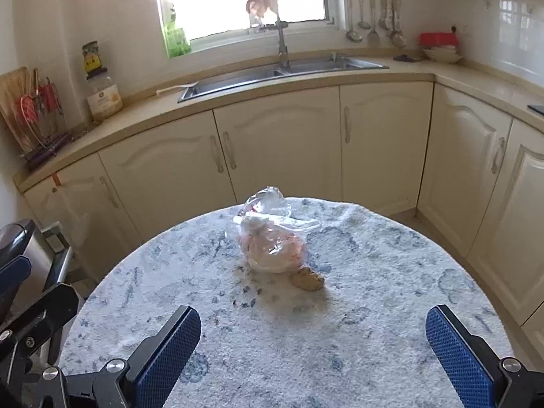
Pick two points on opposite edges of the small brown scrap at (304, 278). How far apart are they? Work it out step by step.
Real size ≈ 3.4 cm
Opposite edges: (295, 272), (320, 289)
Size in pixels = √((320 − 295)² + (289 − 272)²) = 30 px
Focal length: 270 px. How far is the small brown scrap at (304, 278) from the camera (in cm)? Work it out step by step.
Depth = focal length × real size / size in pixels = 270 × 3.4 / 30 = 30.6 cm
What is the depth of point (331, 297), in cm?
28.7
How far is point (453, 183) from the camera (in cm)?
99.7
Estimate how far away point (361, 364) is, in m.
0.228
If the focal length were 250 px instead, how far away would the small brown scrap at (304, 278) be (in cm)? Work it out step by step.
Depth = focal length × real size / size in pixels = 250 × 3.4 / 30 = 28.3 cm
